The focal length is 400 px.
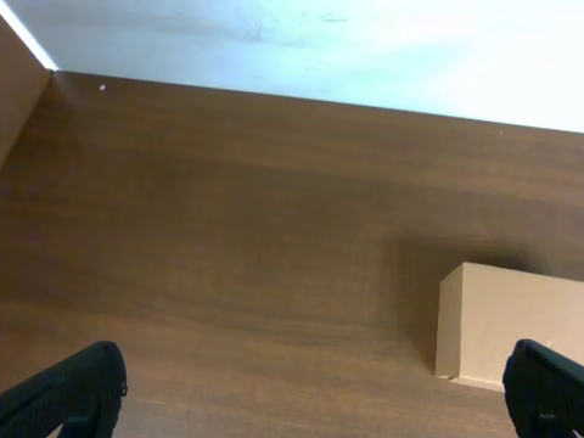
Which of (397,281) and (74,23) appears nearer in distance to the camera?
(397,281)

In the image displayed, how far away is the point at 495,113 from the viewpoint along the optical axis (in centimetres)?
66.4

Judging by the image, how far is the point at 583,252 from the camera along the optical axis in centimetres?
57.0

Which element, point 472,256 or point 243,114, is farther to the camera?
point 243,114

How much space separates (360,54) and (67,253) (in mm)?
541

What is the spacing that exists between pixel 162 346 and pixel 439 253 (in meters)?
0.419

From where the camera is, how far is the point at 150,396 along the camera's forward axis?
0.526m

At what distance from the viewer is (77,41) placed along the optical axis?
704mm

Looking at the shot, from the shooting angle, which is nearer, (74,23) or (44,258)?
(44,258)

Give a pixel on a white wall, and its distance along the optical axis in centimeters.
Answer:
(420, 49), 57.7 centimeters

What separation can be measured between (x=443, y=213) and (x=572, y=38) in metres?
0.297

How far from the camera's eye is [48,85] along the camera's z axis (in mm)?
765

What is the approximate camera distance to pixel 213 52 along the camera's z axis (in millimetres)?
665

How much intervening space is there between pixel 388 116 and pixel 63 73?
614 millimetres

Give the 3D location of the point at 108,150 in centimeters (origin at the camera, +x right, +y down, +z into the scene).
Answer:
(-31.0, -11.7, 69.7)

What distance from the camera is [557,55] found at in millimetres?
535

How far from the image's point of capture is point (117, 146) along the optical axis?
69.9cm

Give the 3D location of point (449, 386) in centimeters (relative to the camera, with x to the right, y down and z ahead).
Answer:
(21.0, 22.2, 50.6)
